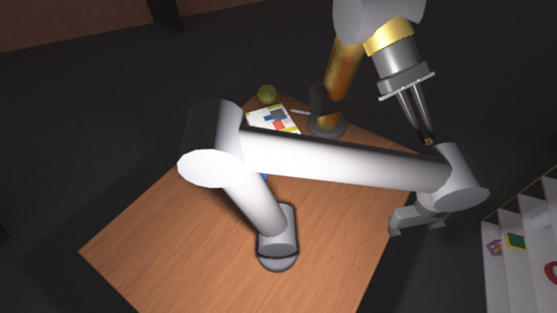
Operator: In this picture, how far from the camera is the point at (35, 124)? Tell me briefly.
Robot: It's roughly 83.5 inches from the lens.
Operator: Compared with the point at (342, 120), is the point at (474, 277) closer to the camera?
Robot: no
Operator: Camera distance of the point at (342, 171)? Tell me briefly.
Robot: 15.8 inches from the camera.
